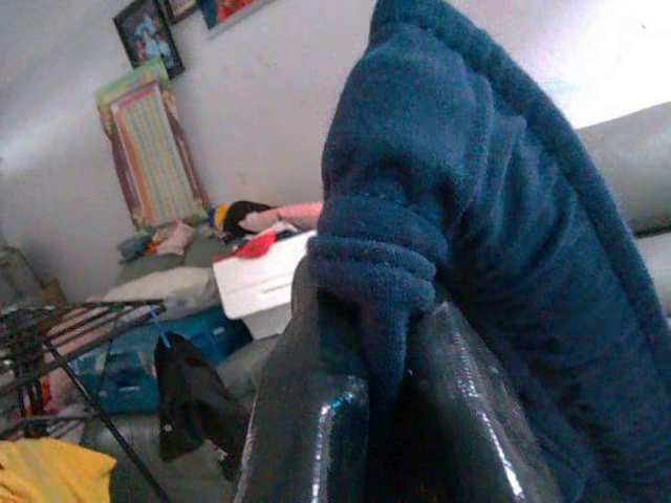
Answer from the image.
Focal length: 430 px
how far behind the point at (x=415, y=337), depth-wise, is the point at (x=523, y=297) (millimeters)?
30 mm
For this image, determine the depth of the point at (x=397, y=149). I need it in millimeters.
71 mm
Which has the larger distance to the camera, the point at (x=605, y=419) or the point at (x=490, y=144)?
the point at (x=605, y=419)
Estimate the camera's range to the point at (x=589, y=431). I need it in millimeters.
106 mm
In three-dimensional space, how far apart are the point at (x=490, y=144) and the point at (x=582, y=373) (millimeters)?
60 mm
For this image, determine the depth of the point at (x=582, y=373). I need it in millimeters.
101 mm
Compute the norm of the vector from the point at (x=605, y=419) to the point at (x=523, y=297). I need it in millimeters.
40 mm
